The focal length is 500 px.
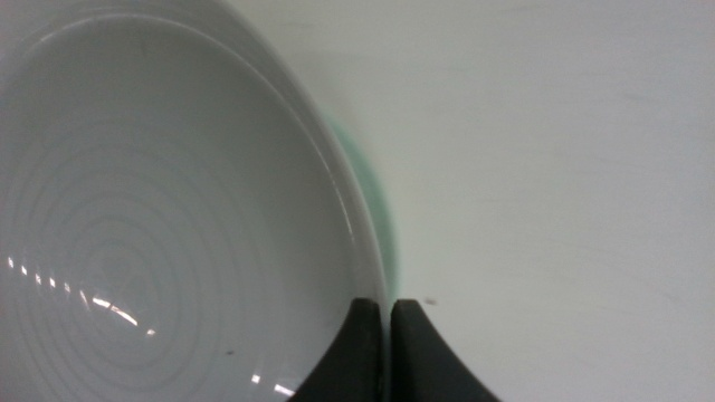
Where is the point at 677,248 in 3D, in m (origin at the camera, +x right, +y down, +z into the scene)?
(0.135, 0.019, 0.209)

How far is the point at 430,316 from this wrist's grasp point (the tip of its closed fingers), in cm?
12.6

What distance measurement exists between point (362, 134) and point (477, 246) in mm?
80

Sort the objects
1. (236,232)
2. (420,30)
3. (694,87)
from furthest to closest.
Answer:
1. (420,30)
2. (694,87)
3. (236,232)

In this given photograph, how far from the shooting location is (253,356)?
0.154 m

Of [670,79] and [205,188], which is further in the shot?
[670,79]

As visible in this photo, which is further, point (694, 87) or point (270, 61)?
point (270, 61)

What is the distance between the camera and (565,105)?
0.228 metres

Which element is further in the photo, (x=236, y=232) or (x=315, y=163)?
(x=315, y=163)

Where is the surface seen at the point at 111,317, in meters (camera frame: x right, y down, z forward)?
(-0.076, 0.036, 0.161)

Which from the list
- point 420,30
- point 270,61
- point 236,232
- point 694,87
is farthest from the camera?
point 270,61

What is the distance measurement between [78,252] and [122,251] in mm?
15

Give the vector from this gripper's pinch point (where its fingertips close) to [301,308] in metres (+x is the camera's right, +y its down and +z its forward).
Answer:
(-0.022, 0.000, 0.034)

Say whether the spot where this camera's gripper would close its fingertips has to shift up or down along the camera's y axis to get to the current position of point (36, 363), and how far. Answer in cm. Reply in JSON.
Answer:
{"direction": "down", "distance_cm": 2.0}

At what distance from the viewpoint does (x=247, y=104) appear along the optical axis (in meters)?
0.151

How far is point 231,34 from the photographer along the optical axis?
28.0 cm

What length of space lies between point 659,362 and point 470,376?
0.549 ft

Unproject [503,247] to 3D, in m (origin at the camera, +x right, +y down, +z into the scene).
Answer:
(0.070, 0.020, 0.231)

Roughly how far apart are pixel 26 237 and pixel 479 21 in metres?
0.210

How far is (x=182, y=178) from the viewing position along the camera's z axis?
0.155 m

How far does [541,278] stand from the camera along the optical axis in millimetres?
225

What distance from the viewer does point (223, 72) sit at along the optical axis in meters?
0.150

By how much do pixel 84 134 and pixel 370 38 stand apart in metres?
0.153

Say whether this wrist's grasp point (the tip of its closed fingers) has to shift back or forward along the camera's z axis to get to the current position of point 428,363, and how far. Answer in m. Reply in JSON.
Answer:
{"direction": "back", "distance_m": 0.032}

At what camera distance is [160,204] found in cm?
15.6

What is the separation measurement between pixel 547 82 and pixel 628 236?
0.076 meters

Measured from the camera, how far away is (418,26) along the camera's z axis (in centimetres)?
25.4
